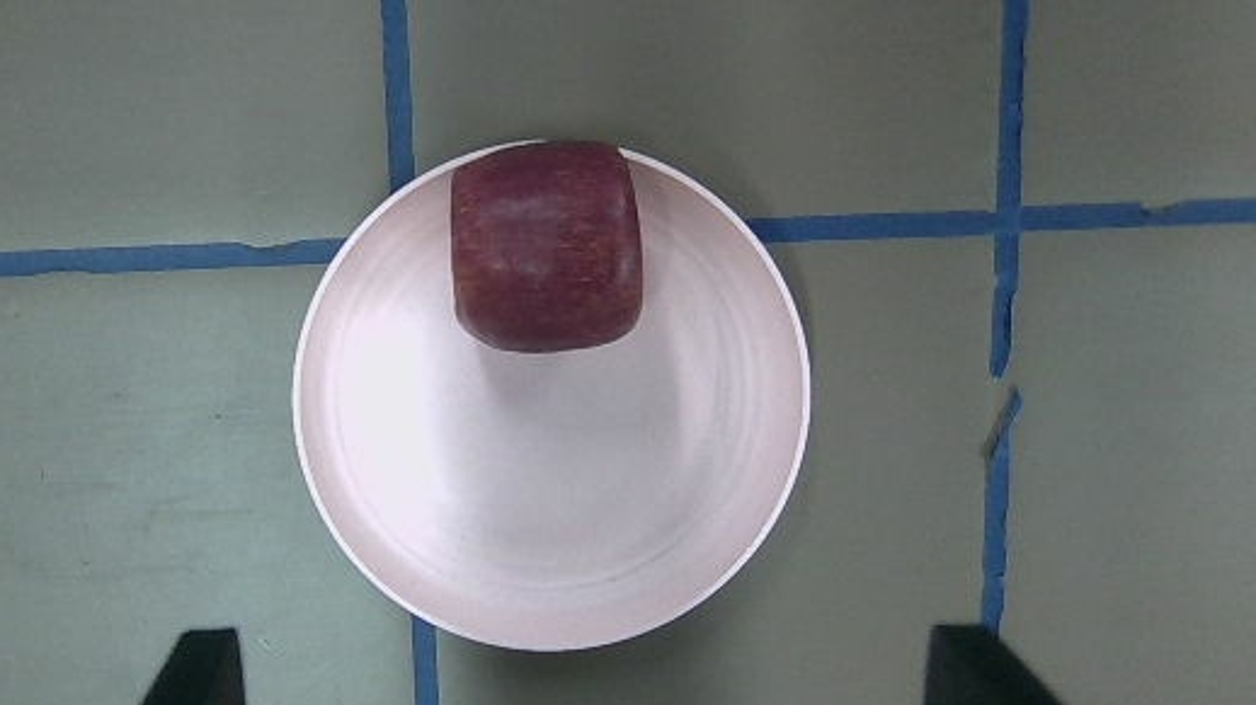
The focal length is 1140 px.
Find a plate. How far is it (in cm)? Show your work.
Location: (541, 502)
Edge pixels: (294, 400), (808, 400)
Apparent size = 808 - 294 = 514 px
Physical size ~ 19.6 cm
Depth = focal length * physical size / apparent size = 1140 * 19.6 / 514 = 43.5 cm
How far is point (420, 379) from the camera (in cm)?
44.9
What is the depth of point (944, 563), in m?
0.474
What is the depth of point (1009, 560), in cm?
47.4
